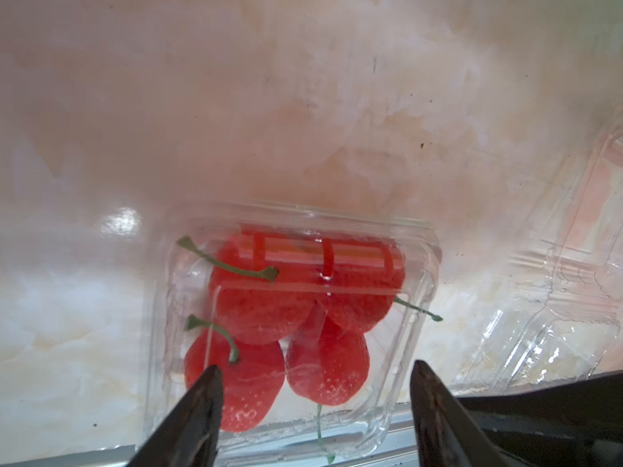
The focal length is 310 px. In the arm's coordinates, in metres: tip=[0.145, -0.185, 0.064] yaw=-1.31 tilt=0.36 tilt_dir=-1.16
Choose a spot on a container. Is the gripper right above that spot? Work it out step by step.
Container: at (573, 269)
Going straight down, the gripper lands at: (272, 275)
Error right in the picture ~ 0.222 m
Error up in the picture ~ -0.048 m
Picture right, in the arm's axes = (cos(yaw), sin(yaw)) = (cos(-1.31), sin(-1.31)) = (0.258, -0.966)
Picture up, in the arm's axes = (-sin(yaw), cos(yaw)) = (0.966, 0.258)
Move = error right * picture right + error up * picture up = 0.222 * (0.258, -0.966) + (-0.048) * (0.966, 0.258) = (0.011, -0.227) m
Goal = tip + move = (0.145, -0.185) + (0.011, -0.227) = (0.156, -0.412) m
Length of the move = sqrt(0.011**2 + (-0.227)**2) = 0.227 m
Lined up (within 0.02 m)? 0.227 >= 0.02, so no
